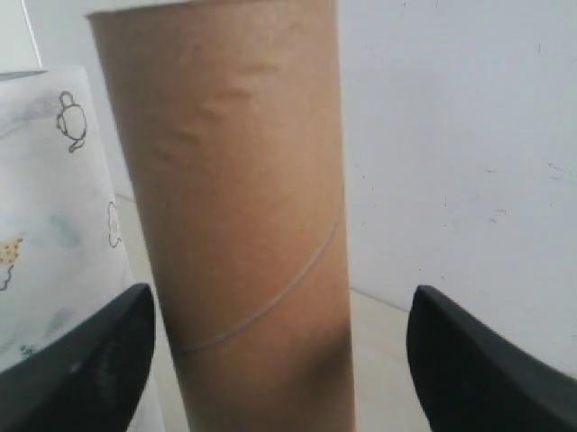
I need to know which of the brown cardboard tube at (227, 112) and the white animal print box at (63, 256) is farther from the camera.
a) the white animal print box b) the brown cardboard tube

a) the white animal print box

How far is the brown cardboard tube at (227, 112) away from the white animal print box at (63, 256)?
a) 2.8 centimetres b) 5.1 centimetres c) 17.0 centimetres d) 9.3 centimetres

c) 17.0 centimetres

